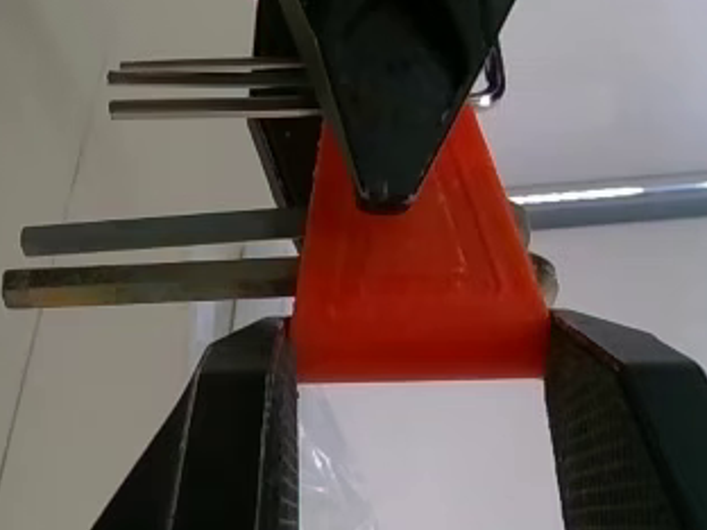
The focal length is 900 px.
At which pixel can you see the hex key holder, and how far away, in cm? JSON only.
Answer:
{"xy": [413, 279], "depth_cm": 9.8}

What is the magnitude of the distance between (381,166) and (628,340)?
0.033 m

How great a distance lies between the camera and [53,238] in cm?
11.2

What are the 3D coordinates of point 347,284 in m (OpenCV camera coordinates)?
(-0.001, 0.002, 0.097)

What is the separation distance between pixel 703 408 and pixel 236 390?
38mm

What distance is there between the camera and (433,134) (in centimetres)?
10.1

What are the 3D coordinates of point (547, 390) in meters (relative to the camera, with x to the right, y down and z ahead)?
(0.020, 0.013, 0.096)

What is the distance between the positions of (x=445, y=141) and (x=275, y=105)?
0.028m

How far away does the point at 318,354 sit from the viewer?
94mm

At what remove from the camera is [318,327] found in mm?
94

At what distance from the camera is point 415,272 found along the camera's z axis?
3.87 inches

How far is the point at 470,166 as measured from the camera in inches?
4.16

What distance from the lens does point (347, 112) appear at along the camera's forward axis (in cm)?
9.9

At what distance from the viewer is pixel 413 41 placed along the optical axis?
0.319ft

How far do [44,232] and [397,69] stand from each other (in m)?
0.050
